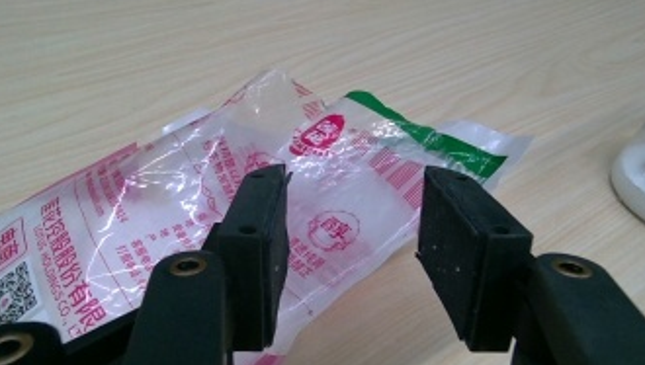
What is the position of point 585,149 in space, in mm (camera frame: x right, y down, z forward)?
(173, -22, 277)

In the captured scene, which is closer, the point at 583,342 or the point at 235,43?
the point at 583,342

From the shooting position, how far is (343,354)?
6.75 inches

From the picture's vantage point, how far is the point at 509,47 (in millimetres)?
368

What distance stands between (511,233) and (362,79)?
0.836 ft

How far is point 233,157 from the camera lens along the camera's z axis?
17.7 cm

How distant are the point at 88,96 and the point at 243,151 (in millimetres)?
163

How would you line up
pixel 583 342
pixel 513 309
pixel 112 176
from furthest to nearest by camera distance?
pixel 112 176 > pixel 513 309 > pixel 583 342

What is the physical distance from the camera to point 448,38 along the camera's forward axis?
37.2 centimetres

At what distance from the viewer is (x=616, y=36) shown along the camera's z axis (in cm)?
39.9

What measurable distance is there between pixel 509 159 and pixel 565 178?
0.384ft

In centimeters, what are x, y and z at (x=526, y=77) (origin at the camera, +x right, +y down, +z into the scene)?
(16.1, -8.3, 33.6)

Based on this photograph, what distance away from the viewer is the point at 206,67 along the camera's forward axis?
1.033 ft

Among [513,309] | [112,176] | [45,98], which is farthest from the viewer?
[45,98]

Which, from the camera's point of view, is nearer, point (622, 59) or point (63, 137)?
point (63, 137)

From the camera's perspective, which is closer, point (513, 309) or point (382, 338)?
point (513, 309)

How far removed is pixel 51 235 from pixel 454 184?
140mm

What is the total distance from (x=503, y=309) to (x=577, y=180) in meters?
0.21

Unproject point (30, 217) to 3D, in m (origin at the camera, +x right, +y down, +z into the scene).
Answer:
(-0.114, 0.014, 0.165)

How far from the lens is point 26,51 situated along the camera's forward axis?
12.37 inches

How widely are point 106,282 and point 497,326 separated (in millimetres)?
117

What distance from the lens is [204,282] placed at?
6.9cm

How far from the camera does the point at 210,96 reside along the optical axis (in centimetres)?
29.0
